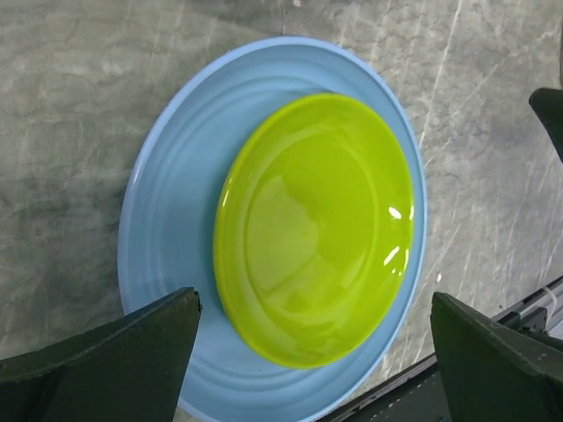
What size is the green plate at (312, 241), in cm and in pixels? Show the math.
Actual size ≈ 14.4 cm
Edges: (286, 365), (340, 95)
Size in the image = sqrt((340 - 286)^2 + (365 - 95)^2) = 275 px
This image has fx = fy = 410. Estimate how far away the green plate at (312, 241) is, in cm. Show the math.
Distance = focal length * actual size / size in the image = 410 * 14.4 / 275 = 21.5 cm
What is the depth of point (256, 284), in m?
0.205
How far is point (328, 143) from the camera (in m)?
0.225
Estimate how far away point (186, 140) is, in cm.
17.2
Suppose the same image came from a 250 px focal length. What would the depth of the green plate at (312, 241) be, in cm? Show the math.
Distance = focal length * actual size / size in the image = 250 * 14.4 / 275 = 13.1 cm
